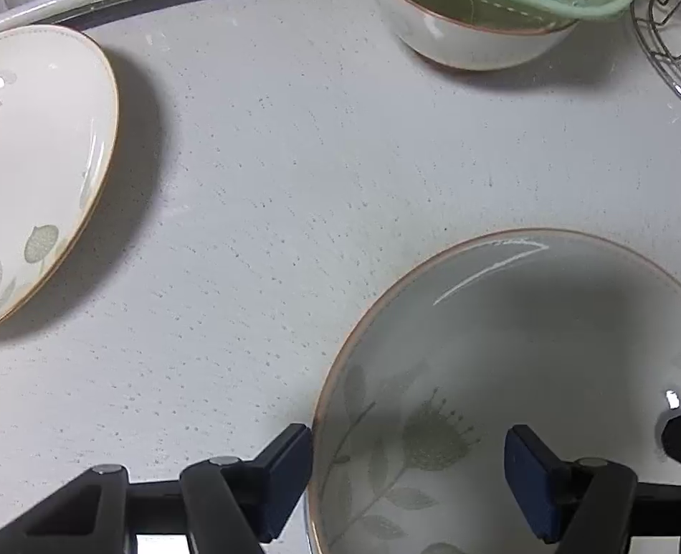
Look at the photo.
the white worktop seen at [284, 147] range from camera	0.256 m
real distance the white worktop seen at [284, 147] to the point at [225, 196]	0.038 m
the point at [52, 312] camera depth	0.224 m
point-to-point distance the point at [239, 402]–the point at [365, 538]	0.075 m
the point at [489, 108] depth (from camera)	0.269 m
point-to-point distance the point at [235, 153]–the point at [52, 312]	0.115 m
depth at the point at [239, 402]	0.214 m
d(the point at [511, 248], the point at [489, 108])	0.107 m
